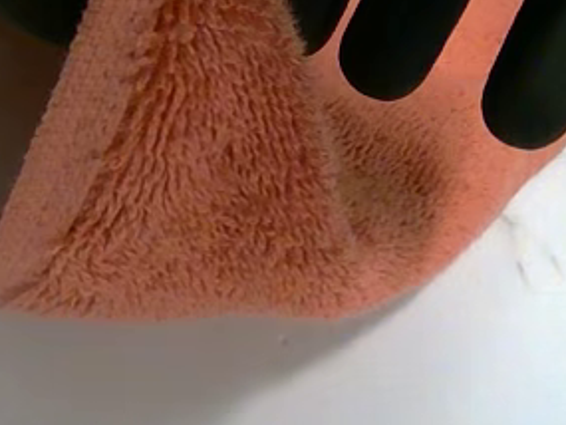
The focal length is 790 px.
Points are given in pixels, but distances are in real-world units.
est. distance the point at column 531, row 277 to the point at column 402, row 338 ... 6 centimeters.
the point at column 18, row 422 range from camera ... 12 centimeters.
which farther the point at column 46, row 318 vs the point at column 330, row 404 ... The point at column 330, row 404.
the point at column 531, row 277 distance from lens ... 23 centimeters.
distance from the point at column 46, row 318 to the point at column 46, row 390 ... 1 centimeter.
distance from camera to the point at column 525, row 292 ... 22 centimeters.
